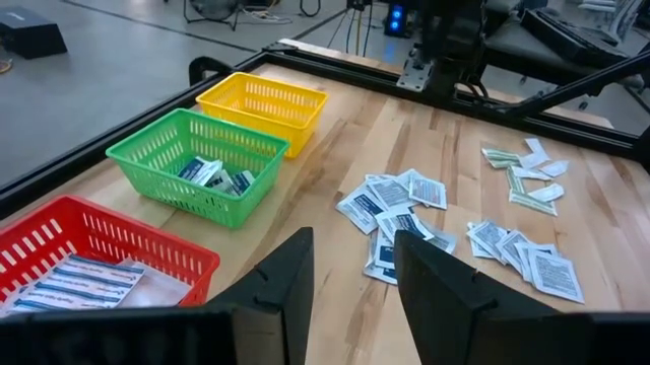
**Need the left-right offset of the red basket at x=71, y=226 wrt the fingertips.**
225mm left.

**how far is the red basket at x=71, y=226 in front of gripper along the direction its pointing**
147mm.

**Along the gripper's pointing direction, how far is the fingertip plane from the green basket at x=186, y=135?**
307mm.

**Is the green basket at x=186, y=135 left or right of the gripper, and by how much?**
187mm left.

